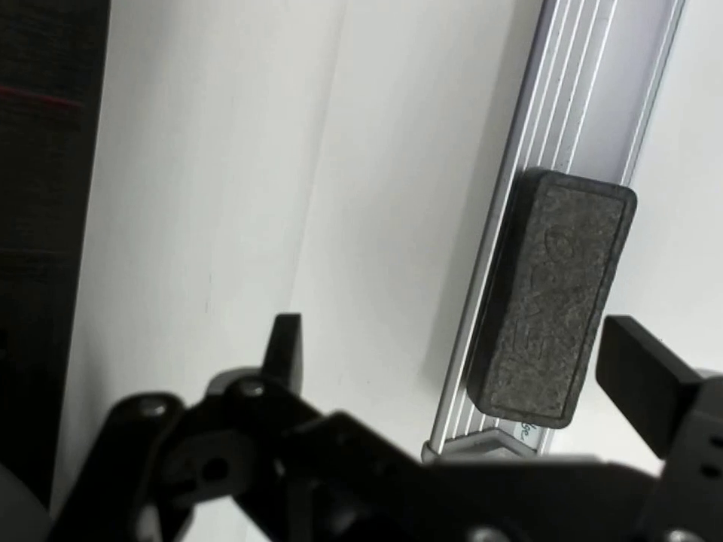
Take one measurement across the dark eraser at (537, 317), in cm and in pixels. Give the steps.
Actual span ≈ 12.1 cm
Opposite edges: (507, 418), (579, 178)
Span in the image = √((579 - 507)² + (418 - 178)²) = 251 px
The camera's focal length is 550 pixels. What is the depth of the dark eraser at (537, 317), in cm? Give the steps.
Distance = focal length · actual span / span in the image = 550 · 12.1 / 251 = 26.5 cm
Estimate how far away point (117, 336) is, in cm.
88.5
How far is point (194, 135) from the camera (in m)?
0.693
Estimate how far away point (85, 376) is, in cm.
101.2
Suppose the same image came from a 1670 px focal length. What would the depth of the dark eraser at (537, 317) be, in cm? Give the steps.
Distance = focal length · actual span / span in the image = 1670 · 12.1 / 251 = 80.5 cm
